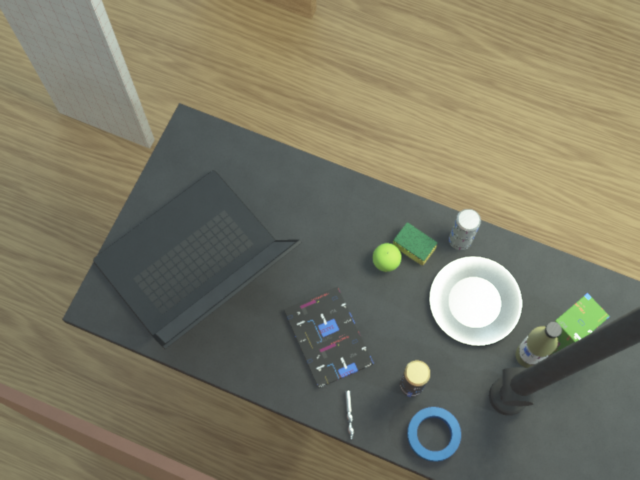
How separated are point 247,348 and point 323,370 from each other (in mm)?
178

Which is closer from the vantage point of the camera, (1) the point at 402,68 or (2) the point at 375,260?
(2) the point at 375,260

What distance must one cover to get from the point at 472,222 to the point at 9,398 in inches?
40.15

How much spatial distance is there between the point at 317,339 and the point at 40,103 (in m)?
1.58

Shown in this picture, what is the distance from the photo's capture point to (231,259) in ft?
6.86

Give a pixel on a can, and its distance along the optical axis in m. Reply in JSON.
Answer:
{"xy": [414, 378], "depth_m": 1.874}

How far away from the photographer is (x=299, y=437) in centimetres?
271.0

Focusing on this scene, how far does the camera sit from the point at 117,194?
9.778ft

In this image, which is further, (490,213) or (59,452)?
(490,213)

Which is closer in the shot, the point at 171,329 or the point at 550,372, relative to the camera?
the point at 550,372

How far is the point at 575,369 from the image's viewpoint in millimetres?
1601

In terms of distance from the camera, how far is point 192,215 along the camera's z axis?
213.0 cm

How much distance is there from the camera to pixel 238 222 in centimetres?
212.4

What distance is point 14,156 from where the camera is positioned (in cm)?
302.7

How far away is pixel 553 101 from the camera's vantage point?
10.167ft

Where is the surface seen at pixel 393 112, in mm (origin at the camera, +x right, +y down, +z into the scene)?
(249, -432, 3084)

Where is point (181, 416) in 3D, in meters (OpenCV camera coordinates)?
(-0.416, 0.530, 2.732)

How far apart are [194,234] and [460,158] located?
47.83 inches
